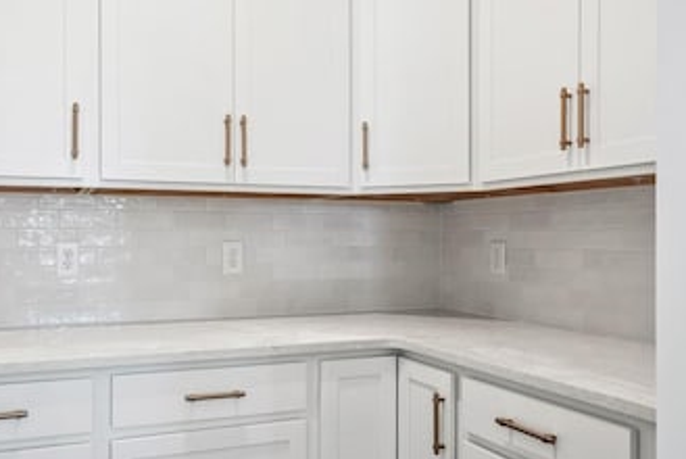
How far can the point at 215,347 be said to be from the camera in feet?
5.39

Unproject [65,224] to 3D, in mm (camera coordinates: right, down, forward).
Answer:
(-960, -18, 1975)

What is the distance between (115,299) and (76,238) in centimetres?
25

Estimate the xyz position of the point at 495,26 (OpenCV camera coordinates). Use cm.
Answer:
(45, -62, 197)

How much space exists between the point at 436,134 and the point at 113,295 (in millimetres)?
1239

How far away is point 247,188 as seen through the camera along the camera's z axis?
1995 millimetres

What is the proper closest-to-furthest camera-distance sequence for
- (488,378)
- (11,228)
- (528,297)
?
(488,378)
(11,228)
(528,297)

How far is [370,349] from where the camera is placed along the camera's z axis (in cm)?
185

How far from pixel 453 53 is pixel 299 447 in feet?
4.39

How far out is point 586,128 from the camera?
5.53 ft

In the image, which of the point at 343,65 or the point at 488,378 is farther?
the point at 343,65

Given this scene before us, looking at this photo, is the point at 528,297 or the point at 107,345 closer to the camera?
the point at 107,345

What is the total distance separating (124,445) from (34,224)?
2.82 ft

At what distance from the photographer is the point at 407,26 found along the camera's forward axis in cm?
213

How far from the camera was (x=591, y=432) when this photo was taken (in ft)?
4.25

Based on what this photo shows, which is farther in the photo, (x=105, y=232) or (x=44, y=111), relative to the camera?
(x=105, y=232)

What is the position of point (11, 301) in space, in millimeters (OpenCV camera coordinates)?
(-1106, 240, 1874)

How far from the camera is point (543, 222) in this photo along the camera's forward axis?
2222 mm

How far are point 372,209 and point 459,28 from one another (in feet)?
2.64

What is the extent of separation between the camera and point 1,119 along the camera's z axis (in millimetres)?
1617

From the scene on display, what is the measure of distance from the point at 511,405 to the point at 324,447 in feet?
1.88

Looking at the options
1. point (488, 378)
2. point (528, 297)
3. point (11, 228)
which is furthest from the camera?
point (528, 297)

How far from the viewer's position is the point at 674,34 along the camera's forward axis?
62cm
